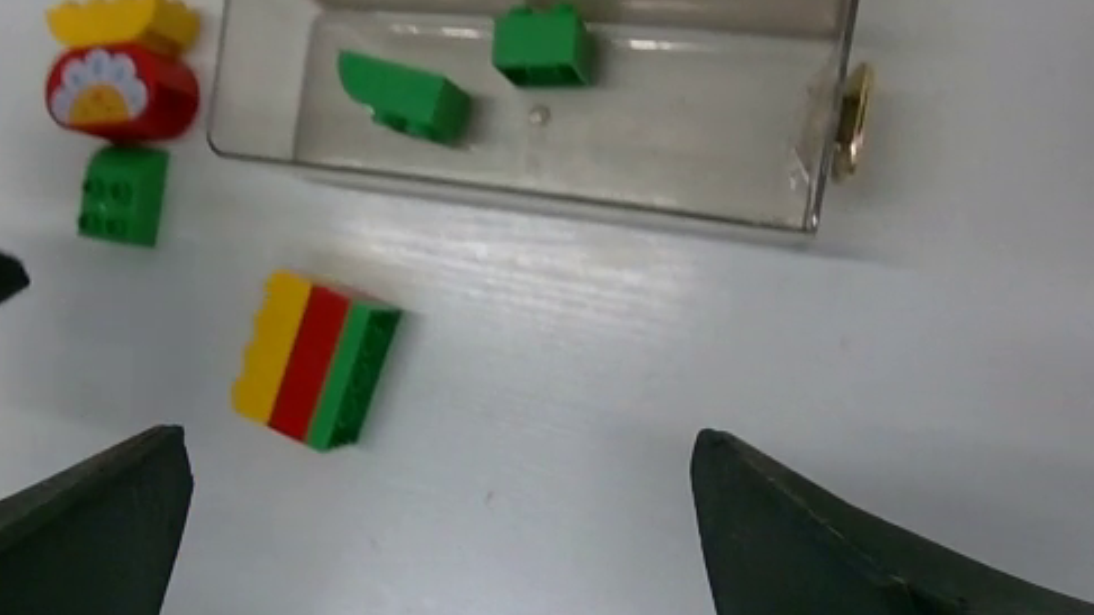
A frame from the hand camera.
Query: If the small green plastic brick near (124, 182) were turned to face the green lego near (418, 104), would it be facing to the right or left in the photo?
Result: right
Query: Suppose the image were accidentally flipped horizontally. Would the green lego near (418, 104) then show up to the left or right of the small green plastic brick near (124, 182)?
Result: left
